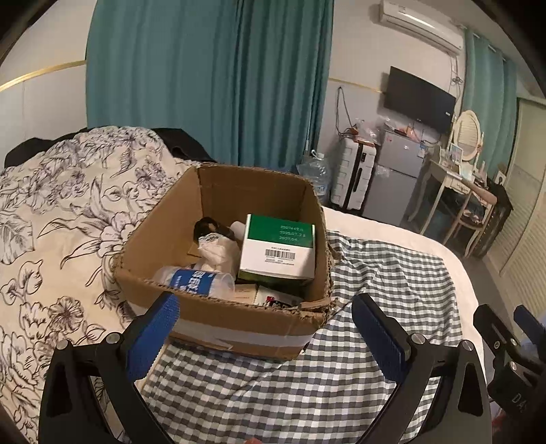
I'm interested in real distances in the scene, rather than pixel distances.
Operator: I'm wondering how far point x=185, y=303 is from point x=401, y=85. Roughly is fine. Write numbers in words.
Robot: Two thousand eighty-seven millimetres
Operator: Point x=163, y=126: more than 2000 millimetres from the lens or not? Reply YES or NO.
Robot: NO
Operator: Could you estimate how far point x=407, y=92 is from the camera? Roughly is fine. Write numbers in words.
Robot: One thousand one hundred eighty-four millimetres
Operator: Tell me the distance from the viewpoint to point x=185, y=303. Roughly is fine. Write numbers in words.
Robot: One hundred sixty-seven millimetres
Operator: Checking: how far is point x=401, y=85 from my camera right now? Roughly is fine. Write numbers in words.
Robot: One thousand one hundred seventy-five millimetres
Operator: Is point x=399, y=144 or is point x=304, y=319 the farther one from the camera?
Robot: Point x=399, y=144
